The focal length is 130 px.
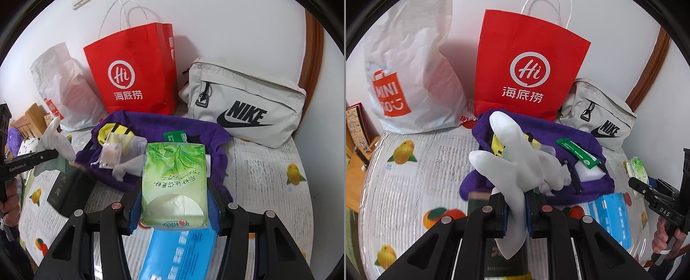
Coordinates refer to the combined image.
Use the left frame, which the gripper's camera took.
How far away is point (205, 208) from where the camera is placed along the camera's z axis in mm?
91

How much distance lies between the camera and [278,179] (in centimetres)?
23.2

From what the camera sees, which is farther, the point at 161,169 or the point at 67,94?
the point at 67,94

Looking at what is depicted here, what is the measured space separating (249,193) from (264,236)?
0.682 feet

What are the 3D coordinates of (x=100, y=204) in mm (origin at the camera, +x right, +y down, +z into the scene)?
(-162, 125, 234)

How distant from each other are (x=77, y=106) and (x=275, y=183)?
58.7 cm

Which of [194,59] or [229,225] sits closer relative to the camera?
[229,225]

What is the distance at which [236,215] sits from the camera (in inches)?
2.61

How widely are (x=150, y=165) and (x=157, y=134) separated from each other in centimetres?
24.0

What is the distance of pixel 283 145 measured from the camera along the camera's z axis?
0.29 m

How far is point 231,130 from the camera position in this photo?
305 mm

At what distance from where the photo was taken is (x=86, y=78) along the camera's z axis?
391mm

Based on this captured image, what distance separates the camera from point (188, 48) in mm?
319

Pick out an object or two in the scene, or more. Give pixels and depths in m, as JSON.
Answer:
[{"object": "green tissue pack", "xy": [175, 183], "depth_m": 0.102}, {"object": "blue box", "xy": [178, 254], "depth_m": 0.128}, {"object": "dark green box", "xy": [69, 192], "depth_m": 0.189}, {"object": "grey Nike pouch", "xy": [247, 103], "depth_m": 0.255}, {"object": "yellow striped pouch", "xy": [116, 131], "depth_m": 0.331}]

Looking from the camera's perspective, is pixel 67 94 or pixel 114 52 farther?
pixel 67 94

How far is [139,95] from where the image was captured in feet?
1.07

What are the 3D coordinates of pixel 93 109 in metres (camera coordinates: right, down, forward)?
(-0.276, -0.126, 0.377)

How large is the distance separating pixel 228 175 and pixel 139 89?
297mm
